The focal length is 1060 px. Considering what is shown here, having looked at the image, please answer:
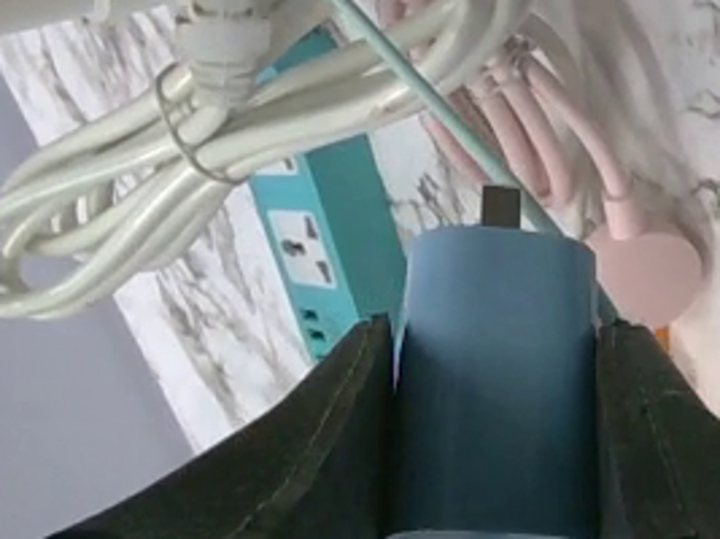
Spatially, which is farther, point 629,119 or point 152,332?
point 152,332

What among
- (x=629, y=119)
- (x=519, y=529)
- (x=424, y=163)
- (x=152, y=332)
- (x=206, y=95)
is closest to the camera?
(x=519, y=529)

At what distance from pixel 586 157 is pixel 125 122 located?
12.7 centimetres

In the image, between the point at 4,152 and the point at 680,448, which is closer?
the point at 680,448

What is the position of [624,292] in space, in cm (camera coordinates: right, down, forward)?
(8.5, 0.8, 33.3)

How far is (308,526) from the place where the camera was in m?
0.096

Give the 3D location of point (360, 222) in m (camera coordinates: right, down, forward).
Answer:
(0.001, -0.019, 0.435)

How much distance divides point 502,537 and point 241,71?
0.141m

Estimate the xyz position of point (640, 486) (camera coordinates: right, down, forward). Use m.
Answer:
(0.025, 0.019, 0.091)

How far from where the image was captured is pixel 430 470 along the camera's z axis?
13.0cm

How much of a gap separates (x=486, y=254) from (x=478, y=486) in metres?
0.031

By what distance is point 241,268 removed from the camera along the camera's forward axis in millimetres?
566

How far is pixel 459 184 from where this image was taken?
1.314 ft

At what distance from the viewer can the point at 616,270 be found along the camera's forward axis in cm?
32.9

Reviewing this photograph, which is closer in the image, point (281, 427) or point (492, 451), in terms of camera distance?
point (281, 427)

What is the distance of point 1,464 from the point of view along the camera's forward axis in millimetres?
684

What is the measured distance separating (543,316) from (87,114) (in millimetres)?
533

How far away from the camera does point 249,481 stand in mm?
94

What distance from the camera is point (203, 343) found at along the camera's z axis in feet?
2.108

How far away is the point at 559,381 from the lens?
13.4cm

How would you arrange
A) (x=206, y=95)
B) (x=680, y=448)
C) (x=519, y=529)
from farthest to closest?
(x=206, y=95)
(x=519, y=529)
(x=680, y=448)

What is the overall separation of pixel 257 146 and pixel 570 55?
4.68 inches
